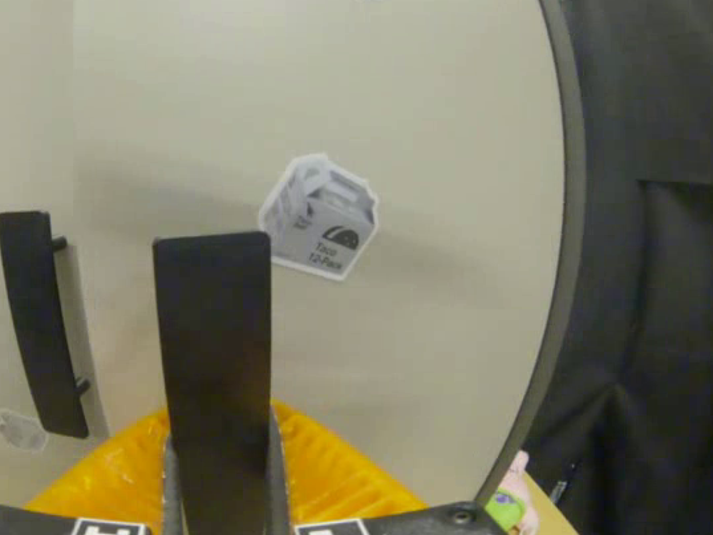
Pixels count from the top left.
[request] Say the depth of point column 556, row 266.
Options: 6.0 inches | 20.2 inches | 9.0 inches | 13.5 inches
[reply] 9.0 inches
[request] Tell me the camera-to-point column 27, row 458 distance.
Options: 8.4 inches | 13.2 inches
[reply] 8.4 inches
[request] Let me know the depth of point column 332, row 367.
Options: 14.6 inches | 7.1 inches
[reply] 7.1 inches
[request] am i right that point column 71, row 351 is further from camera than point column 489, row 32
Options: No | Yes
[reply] Yes
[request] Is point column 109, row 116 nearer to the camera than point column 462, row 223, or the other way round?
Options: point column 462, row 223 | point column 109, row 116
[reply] point column 109, row 116
